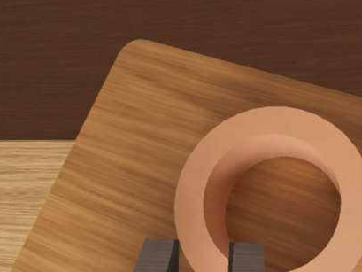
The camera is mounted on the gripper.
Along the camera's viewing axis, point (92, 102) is 134.3 cm out.
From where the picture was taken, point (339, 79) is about 111.6 cm away.
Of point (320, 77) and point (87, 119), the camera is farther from point (320, 77).
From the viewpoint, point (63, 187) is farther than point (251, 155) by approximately 6.3 cm.
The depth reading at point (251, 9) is 126.5 cm.
